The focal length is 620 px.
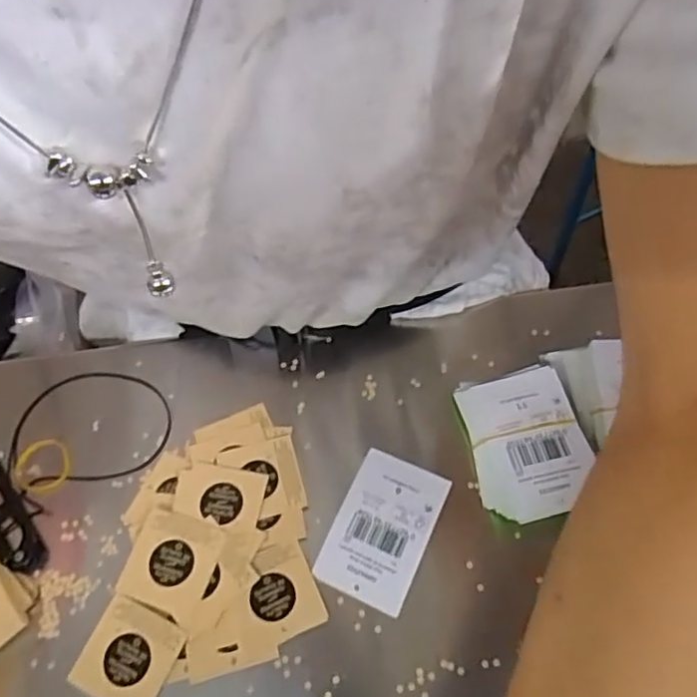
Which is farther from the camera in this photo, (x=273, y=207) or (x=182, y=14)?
(x=273, y=207)

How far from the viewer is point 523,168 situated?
0.674 feet

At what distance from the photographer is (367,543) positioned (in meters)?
0.325

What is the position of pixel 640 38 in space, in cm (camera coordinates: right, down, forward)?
(6.8, -7.2, 14.3)

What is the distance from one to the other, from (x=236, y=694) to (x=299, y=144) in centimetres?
41.7

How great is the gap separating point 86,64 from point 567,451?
10.83 inches

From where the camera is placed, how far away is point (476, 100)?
0.159 m

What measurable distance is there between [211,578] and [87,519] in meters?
0.080

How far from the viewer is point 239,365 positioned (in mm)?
414

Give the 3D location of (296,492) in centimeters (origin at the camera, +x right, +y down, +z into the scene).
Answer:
(-2.8, 7.9, 33.9)

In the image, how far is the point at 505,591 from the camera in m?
0.445

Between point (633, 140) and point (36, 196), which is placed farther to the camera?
point (36, 196)

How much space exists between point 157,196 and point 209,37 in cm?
5.4

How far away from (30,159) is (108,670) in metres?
0.247

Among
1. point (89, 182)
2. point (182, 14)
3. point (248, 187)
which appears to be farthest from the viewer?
point (248, 187)

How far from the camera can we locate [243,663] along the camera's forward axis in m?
0.300

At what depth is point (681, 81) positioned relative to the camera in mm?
139

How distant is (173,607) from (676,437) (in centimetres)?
24.7

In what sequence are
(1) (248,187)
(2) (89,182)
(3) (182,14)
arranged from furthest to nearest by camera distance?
(1) (248,187)
(2) (89,182)
(3) (182,14)

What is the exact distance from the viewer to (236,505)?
0.335 meters

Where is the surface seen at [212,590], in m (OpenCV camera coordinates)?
(-0.069, 0.123, 0.313)

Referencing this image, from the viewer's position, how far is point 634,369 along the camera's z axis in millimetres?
198

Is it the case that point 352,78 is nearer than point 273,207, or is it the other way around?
point 352,78
